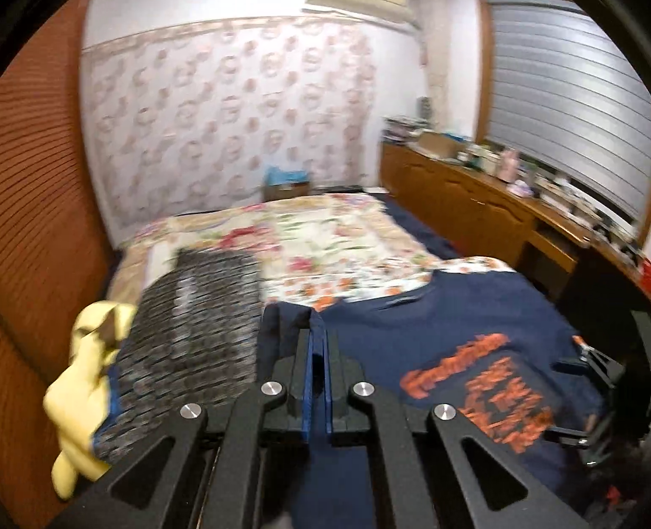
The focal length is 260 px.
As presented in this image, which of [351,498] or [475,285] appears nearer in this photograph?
[351,498]

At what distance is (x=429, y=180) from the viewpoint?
1.71 m

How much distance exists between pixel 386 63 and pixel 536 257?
184.6 cm

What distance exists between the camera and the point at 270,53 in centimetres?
135.6

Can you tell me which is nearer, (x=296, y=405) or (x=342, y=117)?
(x=296, y=405)

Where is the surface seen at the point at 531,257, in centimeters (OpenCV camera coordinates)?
(122.7, -5.7, 120.4)

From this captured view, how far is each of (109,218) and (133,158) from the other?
0.51 meters

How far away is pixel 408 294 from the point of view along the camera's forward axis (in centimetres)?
39.5

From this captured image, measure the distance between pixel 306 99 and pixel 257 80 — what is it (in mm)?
392

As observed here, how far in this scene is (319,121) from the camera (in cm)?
179.0

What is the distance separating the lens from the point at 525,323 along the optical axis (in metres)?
0.35

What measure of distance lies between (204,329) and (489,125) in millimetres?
2175

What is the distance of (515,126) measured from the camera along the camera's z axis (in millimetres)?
1293

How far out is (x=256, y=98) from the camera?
1.52m

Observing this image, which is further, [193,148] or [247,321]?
[193,148]

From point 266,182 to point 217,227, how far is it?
2.906 ft

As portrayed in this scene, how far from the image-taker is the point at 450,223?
5.349 ft

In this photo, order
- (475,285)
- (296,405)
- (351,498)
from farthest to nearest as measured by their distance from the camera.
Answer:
(475,285) → (351,498) → (296,405)

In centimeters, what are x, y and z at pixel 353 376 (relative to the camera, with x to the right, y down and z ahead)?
(0.9, 3.7, 8.0)

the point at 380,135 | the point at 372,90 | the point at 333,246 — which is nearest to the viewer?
the point at 333,246

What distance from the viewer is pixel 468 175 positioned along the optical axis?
54.77 inches

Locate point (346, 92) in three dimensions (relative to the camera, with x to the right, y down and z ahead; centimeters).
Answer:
(17.0, -133.7, 171.0)

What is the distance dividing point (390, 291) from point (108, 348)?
0.50 meters
